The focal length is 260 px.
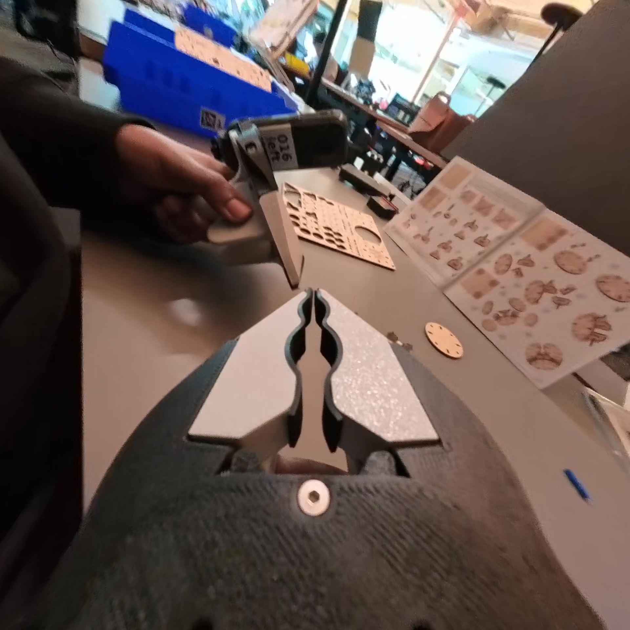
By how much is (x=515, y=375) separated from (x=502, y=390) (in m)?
0.054

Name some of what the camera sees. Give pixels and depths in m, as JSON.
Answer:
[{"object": "round wooden disc", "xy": [443, 340], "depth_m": 0.325}, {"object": "punched wooden sheet", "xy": [341, 232], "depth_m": 0.424}]

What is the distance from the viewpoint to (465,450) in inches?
2.43

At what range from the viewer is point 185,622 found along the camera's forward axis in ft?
0.121

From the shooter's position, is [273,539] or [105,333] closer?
[273,539]

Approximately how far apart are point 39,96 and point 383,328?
33.3 centimetres

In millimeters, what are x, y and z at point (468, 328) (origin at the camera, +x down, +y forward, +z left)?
(19, 380, -220)

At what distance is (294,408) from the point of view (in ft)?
0.235

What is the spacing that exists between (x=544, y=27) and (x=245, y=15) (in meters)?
4.840

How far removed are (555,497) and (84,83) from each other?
0.804 m

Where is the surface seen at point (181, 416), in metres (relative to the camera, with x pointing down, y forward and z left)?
(0.026, 0.069, 0.035)

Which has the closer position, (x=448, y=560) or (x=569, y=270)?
(x=448, y=560)

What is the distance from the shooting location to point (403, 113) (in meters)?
2.949

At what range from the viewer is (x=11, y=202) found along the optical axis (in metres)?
0.147

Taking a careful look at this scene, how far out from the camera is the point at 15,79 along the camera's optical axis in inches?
7.03

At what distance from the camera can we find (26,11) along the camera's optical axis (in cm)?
144.9

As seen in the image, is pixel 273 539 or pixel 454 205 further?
pixel 454 205

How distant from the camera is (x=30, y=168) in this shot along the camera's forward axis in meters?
0.192
